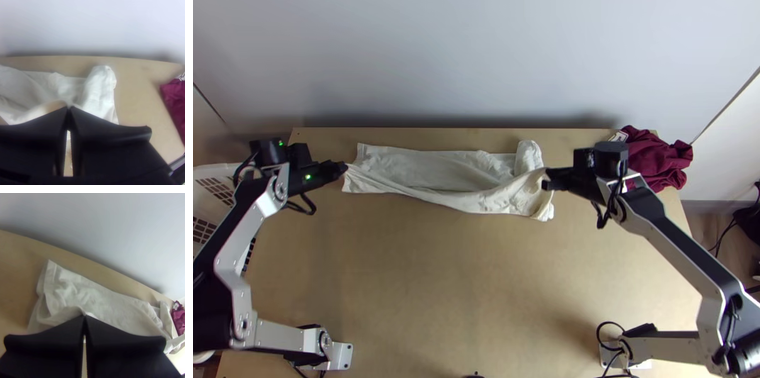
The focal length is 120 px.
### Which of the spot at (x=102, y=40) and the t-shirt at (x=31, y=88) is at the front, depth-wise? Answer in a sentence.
Between the spot at (x=102, y=40) and the t-shirt at (x=31, y=88), the one closer to the camera is the t-shirt at (x=31, y=88).

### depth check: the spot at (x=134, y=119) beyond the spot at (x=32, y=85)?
no

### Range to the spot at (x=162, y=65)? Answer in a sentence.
The estimated depth of the spot at (x=162, y=65) from the camera is 13.2 inches.

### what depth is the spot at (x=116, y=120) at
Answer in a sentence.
The spot at (x=116, y=120) lies at roughly 10.4 inches from the camera.

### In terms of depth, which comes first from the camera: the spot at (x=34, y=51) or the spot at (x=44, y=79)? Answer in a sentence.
Depth-wise, of the spot at (x=34, y=51) and the spot at (x=44, y=79), the nearer is the spot at (x=44, y=79).

